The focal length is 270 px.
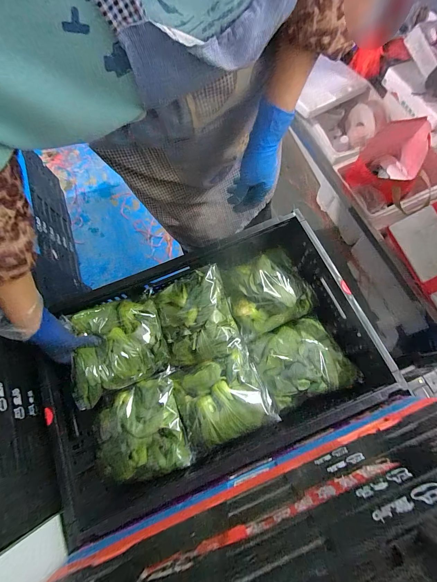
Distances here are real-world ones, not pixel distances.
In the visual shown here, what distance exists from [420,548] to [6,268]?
0.477m

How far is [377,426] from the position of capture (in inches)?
15.12

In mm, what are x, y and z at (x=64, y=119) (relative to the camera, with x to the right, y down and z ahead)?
(-141, -158, 251)

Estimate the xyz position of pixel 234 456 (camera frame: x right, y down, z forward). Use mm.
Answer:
(29, 289, 476)

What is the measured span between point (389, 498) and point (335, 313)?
405 millimetres

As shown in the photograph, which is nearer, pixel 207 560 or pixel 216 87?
pixel 207 560

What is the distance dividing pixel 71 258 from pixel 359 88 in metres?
1.512

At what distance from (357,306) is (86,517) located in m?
0.579

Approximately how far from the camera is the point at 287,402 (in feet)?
1.749

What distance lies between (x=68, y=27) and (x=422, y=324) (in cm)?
112.1

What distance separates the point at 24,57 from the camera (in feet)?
0.628

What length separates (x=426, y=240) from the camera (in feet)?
3.018

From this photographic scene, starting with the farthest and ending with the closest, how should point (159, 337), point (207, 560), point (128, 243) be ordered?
point (128, 243) → point (159, 337) → point (207, 560)

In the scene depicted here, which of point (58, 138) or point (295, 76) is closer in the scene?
point (58, 138)

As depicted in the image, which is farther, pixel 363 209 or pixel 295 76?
pixel 363 209

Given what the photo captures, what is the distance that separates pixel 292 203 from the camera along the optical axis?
54.21 inches

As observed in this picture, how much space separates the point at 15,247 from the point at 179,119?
0.885ft

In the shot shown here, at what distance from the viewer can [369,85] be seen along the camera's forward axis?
127.2cm

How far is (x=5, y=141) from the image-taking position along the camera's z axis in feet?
0.770

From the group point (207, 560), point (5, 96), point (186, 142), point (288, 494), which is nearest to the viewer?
point (5, 96)

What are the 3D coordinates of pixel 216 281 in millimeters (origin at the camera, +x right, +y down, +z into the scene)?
(-4, -20, 592)

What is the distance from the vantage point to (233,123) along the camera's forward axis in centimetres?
43.2

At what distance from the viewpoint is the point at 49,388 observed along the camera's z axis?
0.492 meters
